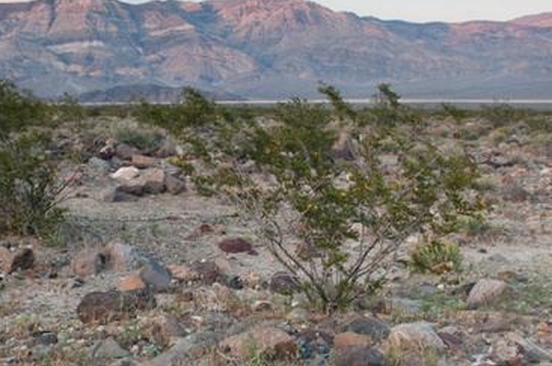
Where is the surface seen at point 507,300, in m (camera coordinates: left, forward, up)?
(-2.29, 7.27, -1.17)

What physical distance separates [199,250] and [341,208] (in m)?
2.95

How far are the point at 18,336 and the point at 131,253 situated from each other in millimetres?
2537

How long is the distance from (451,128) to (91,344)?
24.1 m

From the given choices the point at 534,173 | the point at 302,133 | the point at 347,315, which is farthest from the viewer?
the point at 534,173

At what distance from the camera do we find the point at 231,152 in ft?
23.3

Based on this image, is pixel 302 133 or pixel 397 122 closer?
pixel 302 133

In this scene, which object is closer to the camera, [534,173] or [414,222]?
[414,222]

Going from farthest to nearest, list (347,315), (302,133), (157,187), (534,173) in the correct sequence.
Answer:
(534,173) > (157,187) > (302,133) > (347,315)

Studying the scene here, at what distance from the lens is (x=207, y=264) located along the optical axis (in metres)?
8.69

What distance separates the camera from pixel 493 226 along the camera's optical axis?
1147 centimetres

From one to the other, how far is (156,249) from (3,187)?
7.69 ft

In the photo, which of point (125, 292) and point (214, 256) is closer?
point (125, 292)

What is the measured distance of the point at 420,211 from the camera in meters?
6.88

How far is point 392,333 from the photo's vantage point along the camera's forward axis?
5808 millimetres

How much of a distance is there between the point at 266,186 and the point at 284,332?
8956 millimetres

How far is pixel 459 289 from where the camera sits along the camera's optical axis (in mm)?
7818

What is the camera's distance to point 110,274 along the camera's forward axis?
8353 mm

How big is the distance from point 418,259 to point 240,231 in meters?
3.33

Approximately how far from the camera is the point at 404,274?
8.86 meters

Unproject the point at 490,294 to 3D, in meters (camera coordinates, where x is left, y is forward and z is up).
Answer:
(-2.14, 7.31, -1.11)

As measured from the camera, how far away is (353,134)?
6.86 metres

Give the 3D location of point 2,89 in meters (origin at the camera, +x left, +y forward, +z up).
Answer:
(4.37, 11.76, 1.48)
